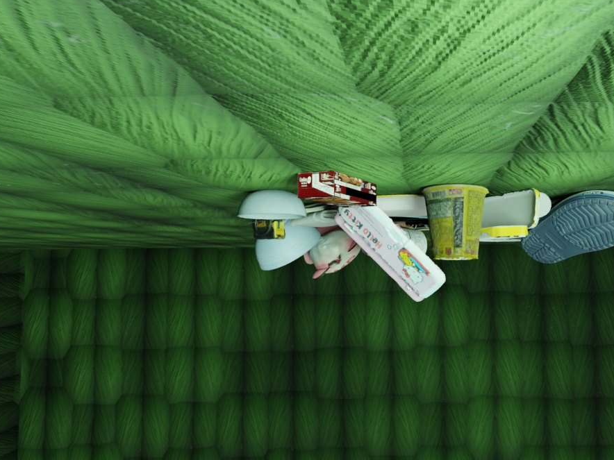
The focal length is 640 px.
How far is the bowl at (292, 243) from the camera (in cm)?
139.9
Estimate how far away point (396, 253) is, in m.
0.949
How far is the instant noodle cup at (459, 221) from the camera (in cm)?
96.2
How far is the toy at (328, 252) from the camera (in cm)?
145.0
